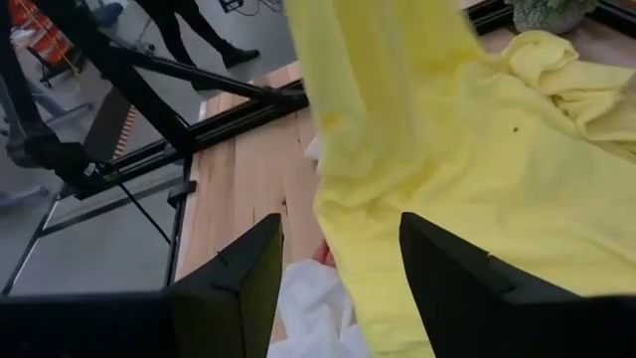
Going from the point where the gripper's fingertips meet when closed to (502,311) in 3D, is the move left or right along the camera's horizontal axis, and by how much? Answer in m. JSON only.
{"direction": "right", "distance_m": 0.024}

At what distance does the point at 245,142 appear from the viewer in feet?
1.993

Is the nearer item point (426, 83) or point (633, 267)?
point (633, 267)

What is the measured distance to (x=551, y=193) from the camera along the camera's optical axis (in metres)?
0.336

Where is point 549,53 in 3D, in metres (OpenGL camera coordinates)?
(0.295, 0.159, -0.403)

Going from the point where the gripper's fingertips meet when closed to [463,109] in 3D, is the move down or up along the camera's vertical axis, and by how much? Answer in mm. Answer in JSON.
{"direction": "up", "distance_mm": 105}

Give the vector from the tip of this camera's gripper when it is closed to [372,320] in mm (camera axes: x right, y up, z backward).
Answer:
(36, -101, -160)

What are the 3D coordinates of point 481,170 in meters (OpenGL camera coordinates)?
(0.187, 0.009, -0.362)

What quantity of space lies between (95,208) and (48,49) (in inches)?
95.65

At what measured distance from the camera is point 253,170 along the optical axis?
1.798 feet

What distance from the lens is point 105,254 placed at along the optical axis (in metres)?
1.758

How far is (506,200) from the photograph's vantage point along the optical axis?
1.113 feet

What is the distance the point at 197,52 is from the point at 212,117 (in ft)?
7.738

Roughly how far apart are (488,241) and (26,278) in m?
2.469

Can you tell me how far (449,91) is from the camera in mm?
421

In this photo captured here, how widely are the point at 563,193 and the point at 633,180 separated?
66 millimetres

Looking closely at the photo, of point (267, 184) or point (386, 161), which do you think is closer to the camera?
point (386, 161)

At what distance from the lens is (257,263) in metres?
0.070

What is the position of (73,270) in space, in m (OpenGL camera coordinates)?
(-1.350, -0.512, -1.760)

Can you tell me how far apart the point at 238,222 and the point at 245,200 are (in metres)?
0.040

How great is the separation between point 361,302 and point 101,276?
1842 millimetres

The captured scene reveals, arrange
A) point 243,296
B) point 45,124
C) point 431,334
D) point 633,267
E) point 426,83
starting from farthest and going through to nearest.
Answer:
point 45,124
point 426,83
point 633,267
point 431,334
point 243,296

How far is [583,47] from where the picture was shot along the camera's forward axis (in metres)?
0.460

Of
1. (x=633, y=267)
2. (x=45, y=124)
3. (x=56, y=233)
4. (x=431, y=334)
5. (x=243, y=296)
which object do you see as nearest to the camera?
(x=243, y=296)

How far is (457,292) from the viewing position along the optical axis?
7.4 centimetres

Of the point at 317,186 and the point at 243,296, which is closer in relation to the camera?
the point at 243,296

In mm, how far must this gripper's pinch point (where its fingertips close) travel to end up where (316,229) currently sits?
324
